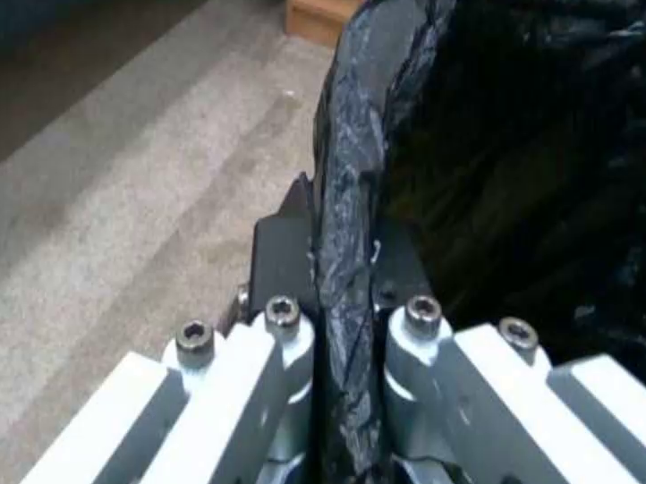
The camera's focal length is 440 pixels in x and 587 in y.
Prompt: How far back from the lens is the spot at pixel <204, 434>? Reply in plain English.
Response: About 2.7 in.

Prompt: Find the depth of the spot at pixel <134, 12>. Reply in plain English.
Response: Somewhere near 37.8 in.

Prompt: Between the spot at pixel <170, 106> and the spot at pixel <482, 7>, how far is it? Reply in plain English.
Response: They're about 28.2 in apart.

